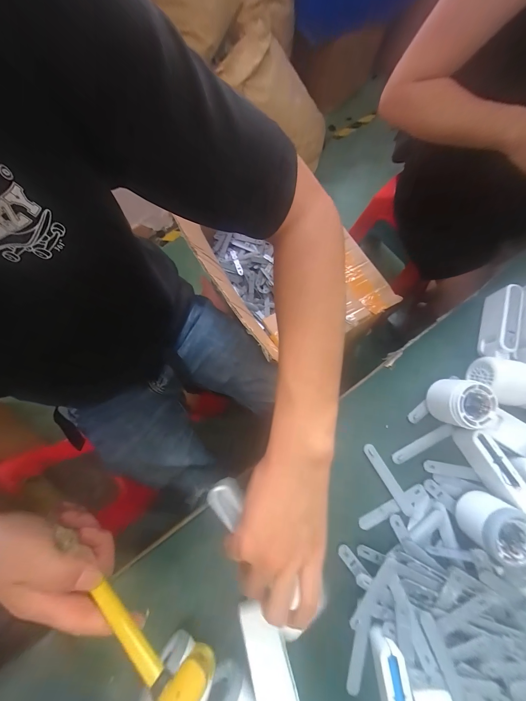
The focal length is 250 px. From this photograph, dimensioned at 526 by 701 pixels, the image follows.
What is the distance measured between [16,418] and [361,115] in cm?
156.5

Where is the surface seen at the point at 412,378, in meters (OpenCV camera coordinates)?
(0.209, 0.039, 0.353)

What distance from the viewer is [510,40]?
1.082 feet

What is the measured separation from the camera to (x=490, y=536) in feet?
0.897

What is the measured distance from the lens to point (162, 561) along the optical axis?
12.70 inches

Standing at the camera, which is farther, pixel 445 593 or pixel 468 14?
pixel 468 14

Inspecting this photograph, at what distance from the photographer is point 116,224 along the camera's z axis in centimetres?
30.5

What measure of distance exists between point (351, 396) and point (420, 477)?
129 millimetres

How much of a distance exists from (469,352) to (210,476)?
0.547 m

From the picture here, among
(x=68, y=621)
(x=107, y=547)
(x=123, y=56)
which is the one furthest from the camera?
(x=107, y=547)

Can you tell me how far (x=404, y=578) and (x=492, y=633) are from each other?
0.092 m

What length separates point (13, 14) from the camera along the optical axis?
0.163m

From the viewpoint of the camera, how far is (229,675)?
0.277 metres

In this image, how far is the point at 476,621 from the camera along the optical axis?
273mm

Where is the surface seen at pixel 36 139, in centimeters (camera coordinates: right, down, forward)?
(-20.9, -19.5, 23.3)

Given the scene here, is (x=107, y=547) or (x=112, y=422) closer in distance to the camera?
(x=107, y=547)

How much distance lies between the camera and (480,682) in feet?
0.871

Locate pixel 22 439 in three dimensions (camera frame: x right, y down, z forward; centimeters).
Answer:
(-74.0, 27.4, 77.8)

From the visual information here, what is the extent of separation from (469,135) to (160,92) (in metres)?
0.546

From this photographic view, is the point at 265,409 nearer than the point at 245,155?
No

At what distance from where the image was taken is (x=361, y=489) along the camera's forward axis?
34.4cm

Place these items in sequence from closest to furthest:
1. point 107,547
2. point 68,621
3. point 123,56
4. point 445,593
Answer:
point 123,56
point 68,621
point 107,547
point 445,593

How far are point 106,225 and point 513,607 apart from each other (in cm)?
62.5
